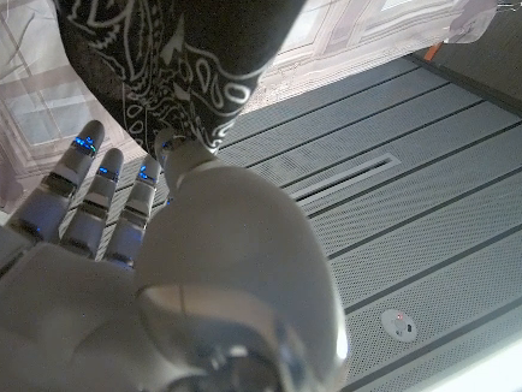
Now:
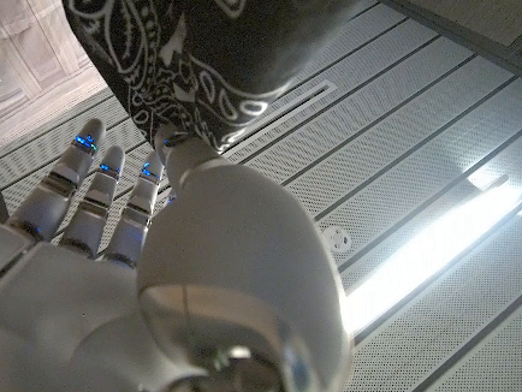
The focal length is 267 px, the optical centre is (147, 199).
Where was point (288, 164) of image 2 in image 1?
[345, 232]
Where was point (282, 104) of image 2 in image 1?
[339, 170]
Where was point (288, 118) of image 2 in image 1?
[346, 185]
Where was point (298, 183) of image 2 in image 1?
[355, 255]
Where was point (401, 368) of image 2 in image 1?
out of view
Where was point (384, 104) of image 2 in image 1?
[458, 184]
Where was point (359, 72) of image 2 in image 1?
[427, 149]
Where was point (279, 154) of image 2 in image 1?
[335, 221]
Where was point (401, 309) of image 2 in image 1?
out of view
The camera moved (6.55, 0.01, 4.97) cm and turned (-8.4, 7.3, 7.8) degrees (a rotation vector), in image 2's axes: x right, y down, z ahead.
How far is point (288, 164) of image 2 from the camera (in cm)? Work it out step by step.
Same point in image 1: (345, 232)
Lens distortion: small
Corrected for the turn = (345, 232) rotated by (8.4, -7.3, -7.8) degrees = (296, 169)
Disparity in x = 296 − 288 = 8 px, too small to triangulate
Depth ≈ 131.5 cm
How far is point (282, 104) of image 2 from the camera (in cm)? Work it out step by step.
Same point in image 1: (339, 170)
Lens distortion: small, but non-square pixels can throw off triangulation
Depth ≈ 145.9 cm
